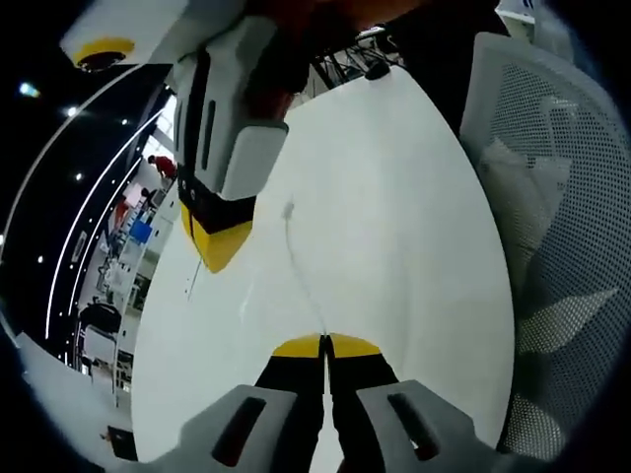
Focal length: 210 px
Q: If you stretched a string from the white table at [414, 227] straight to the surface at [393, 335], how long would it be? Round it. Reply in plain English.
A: Straight-line distance, the white table at [414, 227] to the surface at [393, 335]: 12 cm.
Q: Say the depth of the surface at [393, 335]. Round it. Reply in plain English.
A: In camera coordinates, the surface at [393, 335] has a depth of 17 cm.
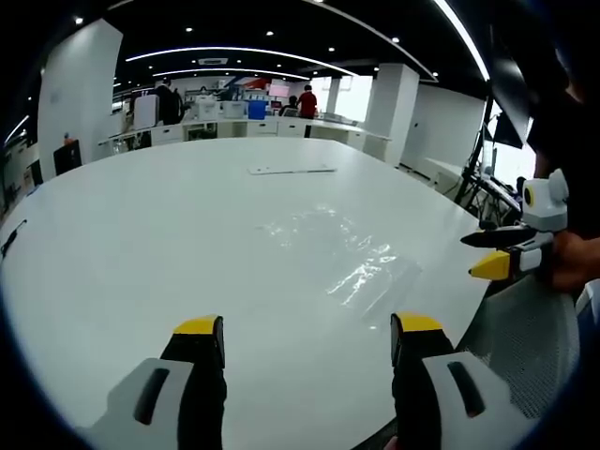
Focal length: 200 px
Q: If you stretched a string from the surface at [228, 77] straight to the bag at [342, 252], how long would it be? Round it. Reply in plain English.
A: Straight-line distance, the surface at [228, 77] to the bag at [342, 252]: 678 cm.
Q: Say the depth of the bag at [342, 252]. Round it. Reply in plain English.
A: In camera coordinates, the bag at [342, 252] has a depth of 31 cm.
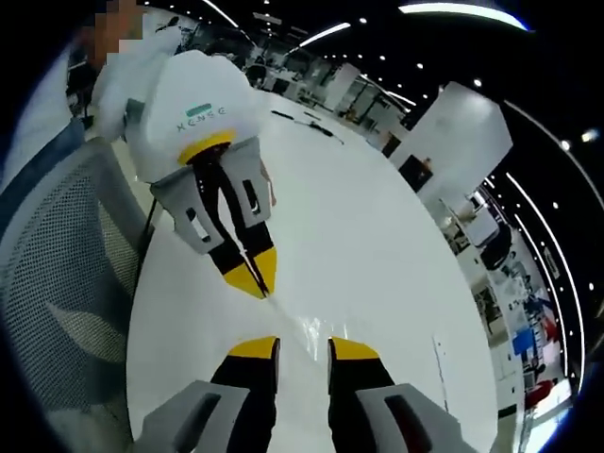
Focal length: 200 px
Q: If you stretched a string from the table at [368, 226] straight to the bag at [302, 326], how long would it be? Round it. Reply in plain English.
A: Straight-line distance, the table at [368, 226] to the bag at [302, 326]: 35 cm.
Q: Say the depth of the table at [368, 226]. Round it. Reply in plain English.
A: In camera coordinates, the table at [368, 226] has a depth of 52 cm.
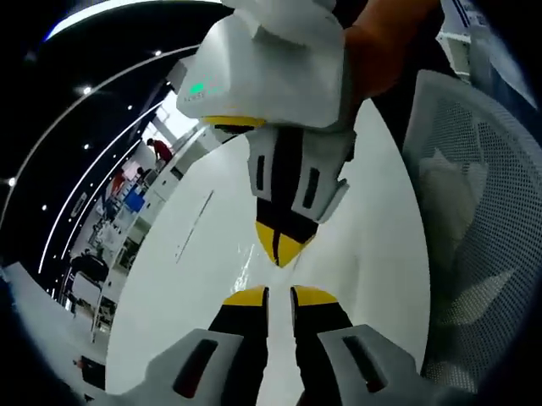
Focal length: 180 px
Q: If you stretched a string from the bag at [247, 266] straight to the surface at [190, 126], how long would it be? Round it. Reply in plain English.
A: Straight-line distance, the bag at [247, 266] to the surface at [190, 126]: 599 cm.
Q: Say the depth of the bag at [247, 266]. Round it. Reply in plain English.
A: In camera coordinates, the bag at [247, 266] has a depth of 31 cm.
